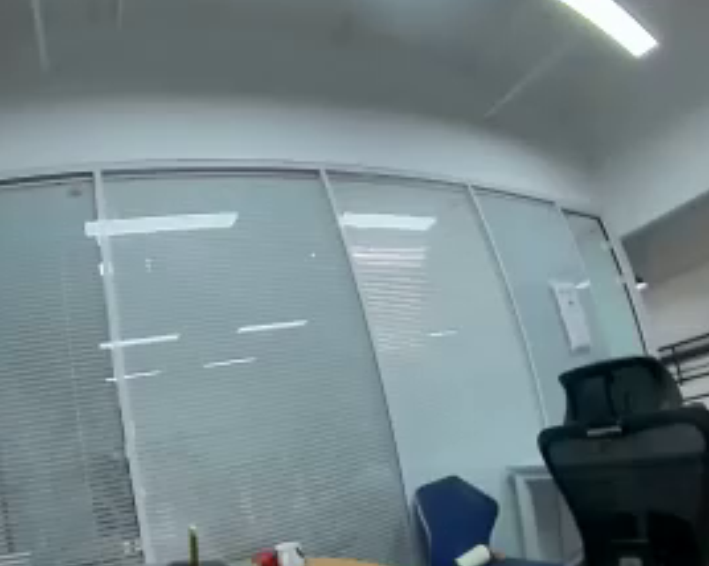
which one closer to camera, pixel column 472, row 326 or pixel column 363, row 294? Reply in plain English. That would be pixel column 363, row 294.
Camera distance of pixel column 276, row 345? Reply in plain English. Its depth is about 5.3 feet.
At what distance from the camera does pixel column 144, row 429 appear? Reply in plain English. Looks like 3.9 feet.
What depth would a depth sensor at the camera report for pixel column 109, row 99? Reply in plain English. It's about 5.5 feet away.
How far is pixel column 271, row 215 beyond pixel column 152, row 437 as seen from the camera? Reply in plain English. Approximately 2.2 feet.
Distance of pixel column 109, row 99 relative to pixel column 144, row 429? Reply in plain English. My estimate is 5.3 feet.
